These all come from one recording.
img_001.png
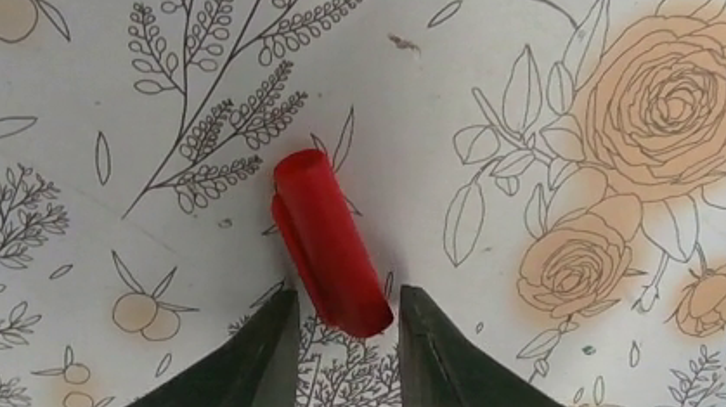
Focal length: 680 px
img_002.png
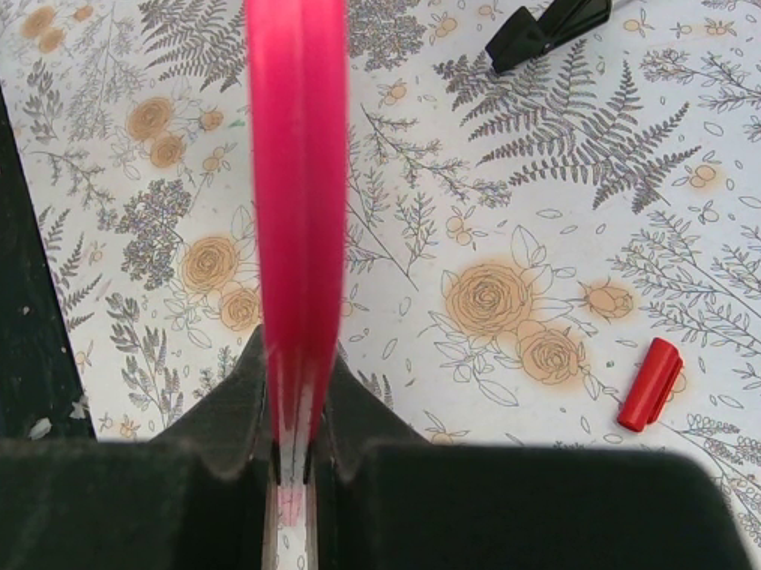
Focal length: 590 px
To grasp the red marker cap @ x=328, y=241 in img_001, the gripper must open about 1.5 cm.
